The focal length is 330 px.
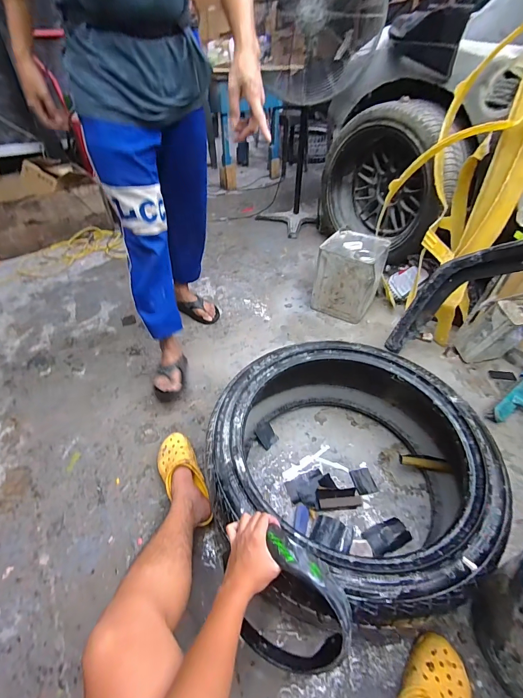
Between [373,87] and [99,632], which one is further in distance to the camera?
[373,87]

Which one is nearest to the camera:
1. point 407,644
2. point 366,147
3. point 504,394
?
point 407,644

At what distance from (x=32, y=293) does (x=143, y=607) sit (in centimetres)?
167.3

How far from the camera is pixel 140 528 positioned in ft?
2.76

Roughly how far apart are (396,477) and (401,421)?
19.0 centimetres

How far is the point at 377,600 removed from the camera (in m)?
0.54

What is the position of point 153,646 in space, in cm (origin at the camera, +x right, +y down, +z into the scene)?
(-14.2, 39.0, 42.3)

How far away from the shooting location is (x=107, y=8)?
725mm

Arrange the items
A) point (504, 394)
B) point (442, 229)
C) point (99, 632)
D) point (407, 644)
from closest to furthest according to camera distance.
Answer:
point (99, 632)
point (407, 644)
point (504, 394)
point (442, 229)

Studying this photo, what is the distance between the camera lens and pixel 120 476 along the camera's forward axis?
0.94m

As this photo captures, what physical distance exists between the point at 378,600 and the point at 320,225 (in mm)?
2055

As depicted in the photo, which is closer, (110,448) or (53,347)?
(110,448)

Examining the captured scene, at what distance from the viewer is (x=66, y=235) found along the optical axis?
6.685ft

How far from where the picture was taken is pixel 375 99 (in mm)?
1610

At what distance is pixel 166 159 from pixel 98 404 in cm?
88.9

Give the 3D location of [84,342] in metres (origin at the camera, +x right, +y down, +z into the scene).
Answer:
(-0.738, -0.024, 1.366)

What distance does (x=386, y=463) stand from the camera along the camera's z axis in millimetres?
990

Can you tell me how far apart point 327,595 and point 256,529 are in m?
0.14

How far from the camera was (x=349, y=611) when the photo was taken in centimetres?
53.2

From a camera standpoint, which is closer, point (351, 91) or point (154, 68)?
point (154, 68)

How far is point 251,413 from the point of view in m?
1.09

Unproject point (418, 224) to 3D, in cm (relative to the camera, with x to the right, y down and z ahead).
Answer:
(71.8, -56.9, 154.4)

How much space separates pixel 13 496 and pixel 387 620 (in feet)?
3.17
